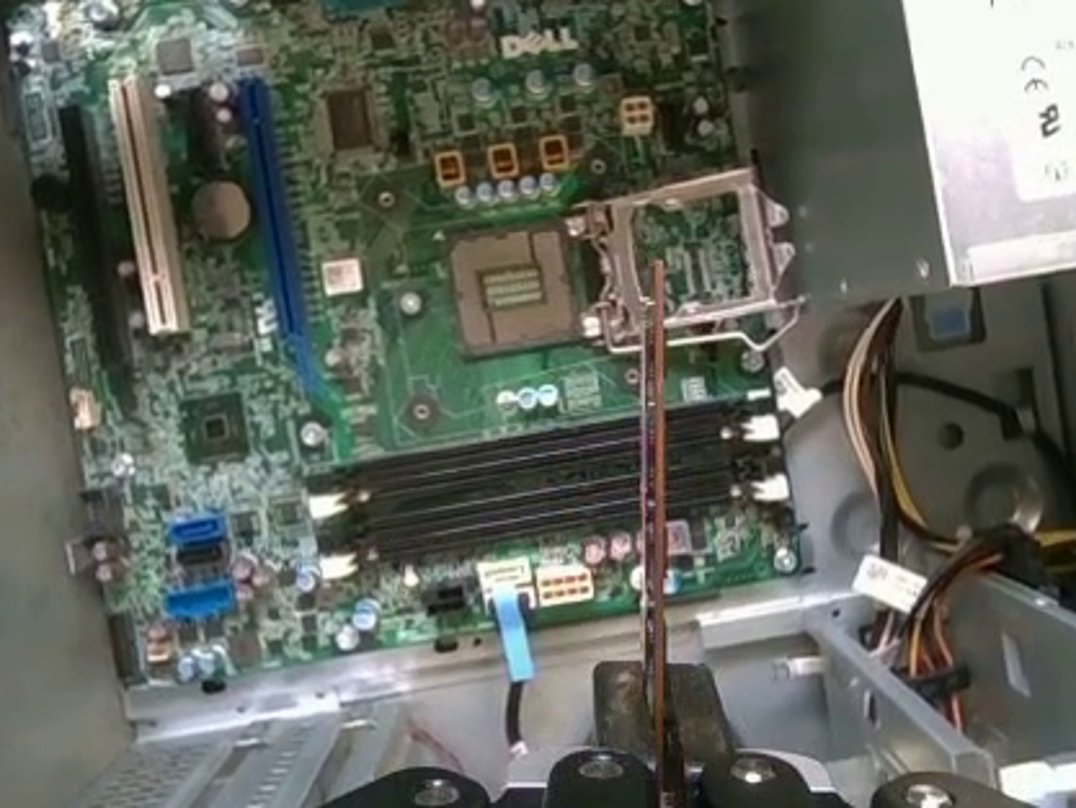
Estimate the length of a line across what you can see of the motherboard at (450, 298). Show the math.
True span ≈ 25.0 cm
Edges: (61, 346), (789, 257)
Span in the image = √((789 - 61)² + (346 - 257)²) = 733 px
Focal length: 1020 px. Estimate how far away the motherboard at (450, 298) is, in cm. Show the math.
Distance from the camera = focal length × true span / span in the image = 1020 × 25.0 / 733 = 34.8 cm
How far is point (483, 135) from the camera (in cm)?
35.5
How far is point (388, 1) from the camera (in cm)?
35.3
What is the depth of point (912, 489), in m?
0.374
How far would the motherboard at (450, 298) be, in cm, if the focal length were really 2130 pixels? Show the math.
Distance from the camera = focal length × true span / span in the image = 2130 × 25.0 / 733 = 72.6 cm
